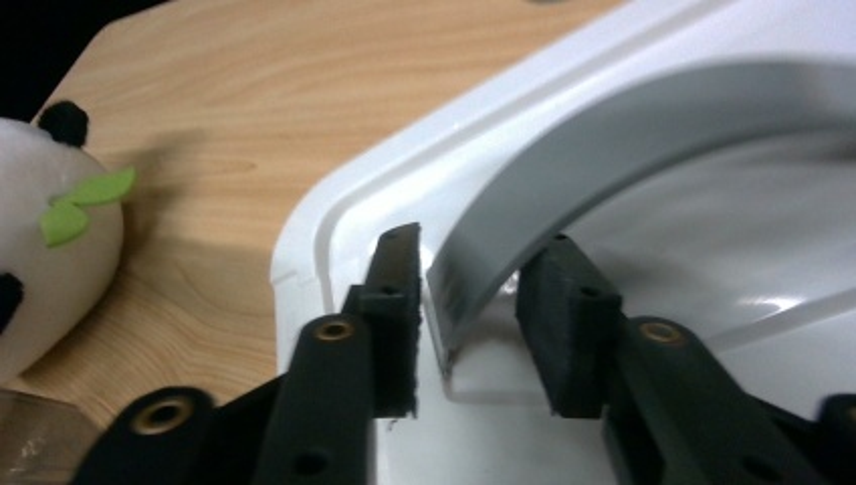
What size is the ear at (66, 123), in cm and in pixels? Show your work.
True size ≈ 2.5 cm
Edge pixels: (47, 107), (86, 140)
Size in the image = √((86 - 47)² + (140 - 107)²) = 51 px
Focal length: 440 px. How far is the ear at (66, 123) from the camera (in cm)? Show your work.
Distance = focal length · true size / size in the image = 440 · 2.5 / 51 = 21.6 cm
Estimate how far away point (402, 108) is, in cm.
19.0
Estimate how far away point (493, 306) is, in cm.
13.0
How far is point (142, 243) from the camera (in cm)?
24.2
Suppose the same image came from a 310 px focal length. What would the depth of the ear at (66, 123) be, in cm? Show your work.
Distance = focal length · true size / size in the image = 310 · 2.5 / 51 = 15.2 cm
